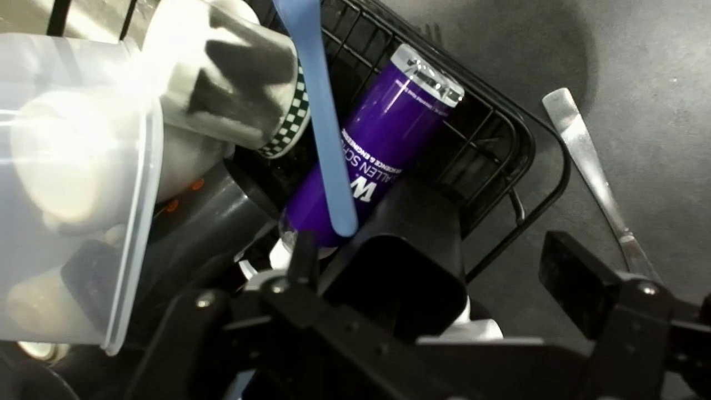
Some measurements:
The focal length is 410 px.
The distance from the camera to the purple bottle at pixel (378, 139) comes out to 9 in.
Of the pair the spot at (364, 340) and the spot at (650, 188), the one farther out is the spot at (650, 188).
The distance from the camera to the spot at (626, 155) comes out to 11 in.
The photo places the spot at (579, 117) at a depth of 11 in.
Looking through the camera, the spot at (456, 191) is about 12 in away.
